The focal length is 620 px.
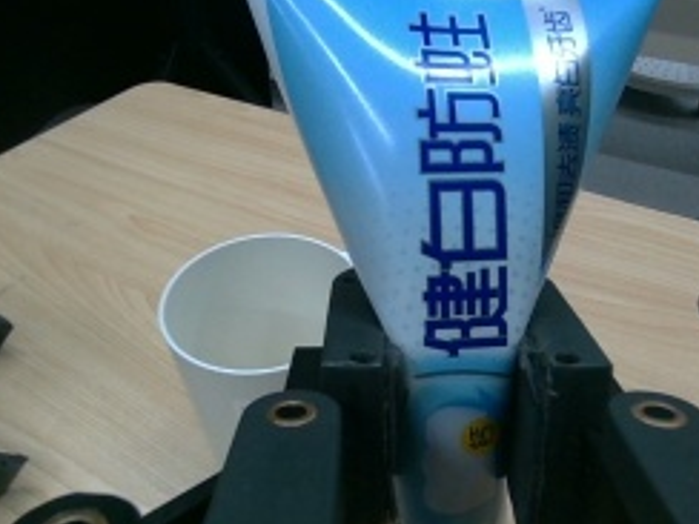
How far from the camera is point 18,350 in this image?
13.81 inches

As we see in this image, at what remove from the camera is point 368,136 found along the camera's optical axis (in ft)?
0.254

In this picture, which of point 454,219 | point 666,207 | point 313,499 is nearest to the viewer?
point 313,499

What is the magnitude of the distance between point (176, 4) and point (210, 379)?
1.476 m

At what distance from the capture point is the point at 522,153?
0.252 ft

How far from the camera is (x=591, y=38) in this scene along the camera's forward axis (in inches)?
3.06

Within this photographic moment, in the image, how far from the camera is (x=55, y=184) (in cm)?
48.5

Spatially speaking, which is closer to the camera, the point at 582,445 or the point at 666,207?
the point at 582,445

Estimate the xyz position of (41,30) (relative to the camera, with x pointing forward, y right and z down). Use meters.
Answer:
(1.456, -0.697, -0.526)

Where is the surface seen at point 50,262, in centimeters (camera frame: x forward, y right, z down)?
(41.0, -19.2, 0.0)

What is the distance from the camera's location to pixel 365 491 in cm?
8.0

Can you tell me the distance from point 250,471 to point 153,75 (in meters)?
1.754

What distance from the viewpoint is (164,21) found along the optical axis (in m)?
1.556

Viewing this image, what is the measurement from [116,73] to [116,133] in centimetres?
124.1

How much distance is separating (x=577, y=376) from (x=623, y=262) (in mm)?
350

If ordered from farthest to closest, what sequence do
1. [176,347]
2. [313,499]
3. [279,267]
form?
[279,267]
[176,347]
[313,499]

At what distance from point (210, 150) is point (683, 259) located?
0.363m

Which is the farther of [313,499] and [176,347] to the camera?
[176,347]

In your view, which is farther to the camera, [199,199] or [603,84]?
[199,199]

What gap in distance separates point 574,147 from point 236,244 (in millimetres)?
194

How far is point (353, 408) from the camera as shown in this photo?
77 mm

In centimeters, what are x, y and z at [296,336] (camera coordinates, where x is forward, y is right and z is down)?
(28.5, -2.4, 3.4)

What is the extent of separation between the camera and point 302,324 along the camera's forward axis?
28.1 centimetres
